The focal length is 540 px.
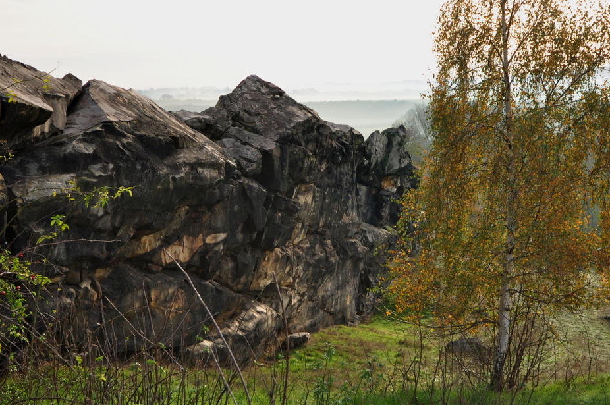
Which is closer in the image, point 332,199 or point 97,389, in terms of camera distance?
point 97,389

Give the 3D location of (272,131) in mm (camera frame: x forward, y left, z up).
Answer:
(18766, 1112, 2420)

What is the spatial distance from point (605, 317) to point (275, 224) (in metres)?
15.8

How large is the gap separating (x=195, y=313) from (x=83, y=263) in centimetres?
381

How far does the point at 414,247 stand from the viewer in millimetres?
29348

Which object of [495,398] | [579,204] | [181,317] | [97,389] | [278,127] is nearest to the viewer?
[97,389]

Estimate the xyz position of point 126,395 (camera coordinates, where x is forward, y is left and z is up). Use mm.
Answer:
(5307, 1764, -1917)

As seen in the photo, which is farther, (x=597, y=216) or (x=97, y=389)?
(x=597, y=216)

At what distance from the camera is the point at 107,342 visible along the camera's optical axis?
526 cm

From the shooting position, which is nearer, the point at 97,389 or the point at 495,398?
the point at 97,389

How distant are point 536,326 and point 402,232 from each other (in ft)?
16.7

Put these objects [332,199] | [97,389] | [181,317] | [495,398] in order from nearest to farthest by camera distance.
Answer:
[97,389], [495,398], [181,317], [332,199]

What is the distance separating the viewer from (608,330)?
2222cm

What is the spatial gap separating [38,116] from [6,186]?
1.61 m

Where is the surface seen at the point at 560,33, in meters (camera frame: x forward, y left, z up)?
(12.06, -5.67, 3.72)

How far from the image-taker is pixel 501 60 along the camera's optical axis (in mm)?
12503

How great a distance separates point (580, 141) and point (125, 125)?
1032 centimetres

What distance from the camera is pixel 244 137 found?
18.1 m

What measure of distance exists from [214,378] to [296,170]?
12.0 m

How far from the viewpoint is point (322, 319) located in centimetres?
2274

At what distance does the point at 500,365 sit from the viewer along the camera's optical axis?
10675 mm

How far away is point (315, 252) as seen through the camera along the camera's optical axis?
21746 millimetres

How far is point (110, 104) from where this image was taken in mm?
13350
